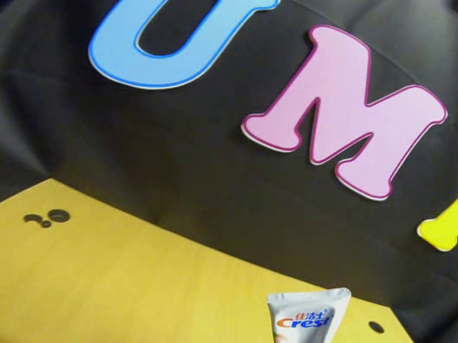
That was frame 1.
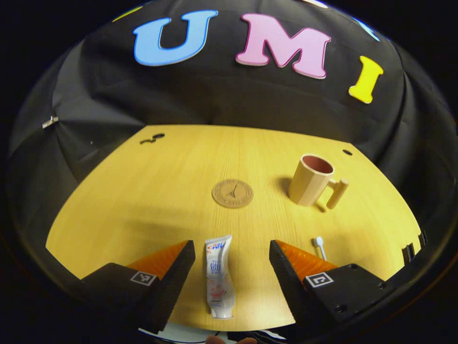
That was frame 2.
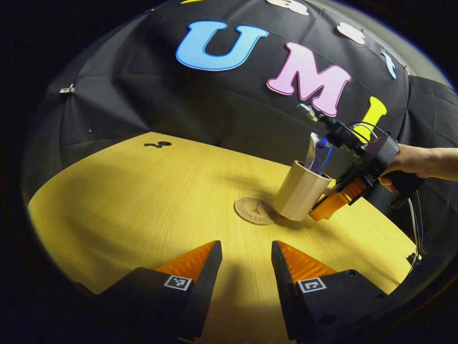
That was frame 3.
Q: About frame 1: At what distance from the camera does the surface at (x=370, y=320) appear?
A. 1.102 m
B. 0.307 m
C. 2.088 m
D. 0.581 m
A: D. 0.581 m
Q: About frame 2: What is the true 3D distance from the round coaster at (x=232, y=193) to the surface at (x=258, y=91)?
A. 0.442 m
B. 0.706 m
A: A. 0.442 m
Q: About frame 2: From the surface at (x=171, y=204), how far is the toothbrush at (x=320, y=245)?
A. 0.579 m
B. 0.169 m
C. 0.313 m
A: C. 0.313 m
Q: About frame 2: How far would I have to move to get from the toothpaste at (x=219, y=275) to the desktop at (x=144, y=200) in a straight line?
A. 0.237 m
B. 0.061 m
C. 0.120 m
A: A. 0.237 m
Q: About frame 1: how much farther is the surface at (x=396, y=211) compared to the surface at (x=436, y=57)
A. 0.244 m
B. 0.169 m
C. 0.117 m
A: C. 0.117 m
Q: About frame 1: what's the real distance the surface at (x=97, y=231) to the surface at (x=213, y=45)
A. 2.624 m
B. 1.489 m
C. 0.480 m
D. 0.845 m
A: C. 0.480 m
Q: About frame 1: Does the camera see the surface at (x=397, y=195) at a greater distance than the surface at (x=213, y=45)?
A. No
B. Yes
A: B. Yes
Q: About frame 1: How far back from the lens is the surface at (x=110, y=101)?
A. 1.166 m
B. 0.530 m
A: B. 0.530 m
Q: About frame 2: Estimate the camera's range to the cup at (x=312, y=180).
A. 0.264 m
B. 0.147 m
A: A. 0.264 m
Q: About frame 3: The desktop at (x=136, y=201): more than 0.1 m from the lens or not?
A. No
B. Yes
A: B. Yes
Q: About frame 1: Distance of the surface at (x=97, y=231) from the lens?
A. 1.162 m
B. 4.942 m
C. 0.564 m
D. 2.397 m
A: C. 0.564 m
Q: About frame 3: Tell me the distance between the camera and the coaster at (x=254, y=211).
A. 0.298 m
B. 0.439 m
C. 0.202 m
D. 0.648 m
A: A. 0.298 m
